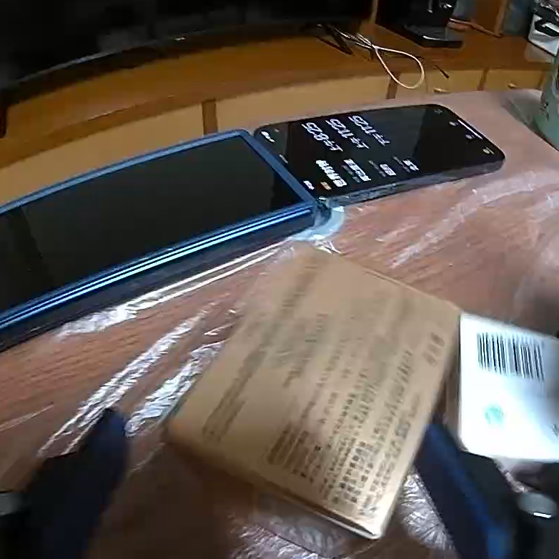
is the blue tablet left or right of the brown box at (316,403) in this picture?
left

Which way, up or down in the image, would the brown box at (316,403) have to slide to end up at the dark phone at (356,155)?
up

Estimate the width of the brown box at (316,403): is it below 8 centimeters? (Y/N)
Y

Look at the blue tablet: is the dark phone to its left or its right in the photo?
right

